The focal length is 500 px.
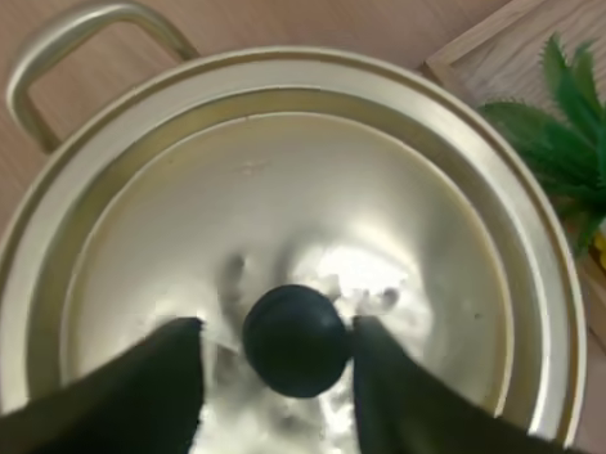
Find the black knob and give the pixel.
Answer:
[293, 341]

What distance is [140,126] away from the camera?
0.471 ft

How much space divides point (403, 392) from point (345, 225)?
0.071 meters

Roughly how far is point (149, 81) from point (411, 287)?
96mm

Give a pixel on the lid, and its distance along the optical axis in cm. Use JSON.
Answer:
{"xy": [165, 225], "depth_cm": 14.8}

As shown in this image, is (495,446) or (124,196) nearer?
(495,446)

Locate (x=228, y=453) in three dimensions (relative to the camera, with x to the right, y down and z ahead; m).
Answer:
(-0.021, 0.063, 0.143)

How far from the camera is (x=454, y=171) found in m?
0.150

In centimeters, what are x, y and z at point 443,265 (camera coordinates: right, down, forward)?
(4.2, 1.1, 14.8)

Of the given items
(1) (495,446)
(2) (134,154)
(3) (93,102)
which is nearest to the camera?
(1) (495,446)

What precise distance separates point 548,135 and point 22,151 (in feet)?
0.690

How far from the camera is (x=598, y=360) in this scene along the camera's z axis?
22.2 centimetres

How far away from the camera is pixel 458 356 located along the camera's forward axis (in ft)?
0.480

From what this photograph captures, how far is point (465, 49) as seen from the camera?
0.690 ft

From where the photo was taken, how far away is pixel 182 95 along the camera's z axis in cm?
14.4

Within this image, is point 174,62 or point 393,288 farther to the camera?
point 174,62

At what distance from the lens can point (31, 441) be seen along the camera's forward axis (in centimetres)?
6.6

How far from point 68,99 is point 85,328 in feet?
0.380

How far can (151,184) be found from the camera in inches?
5.82
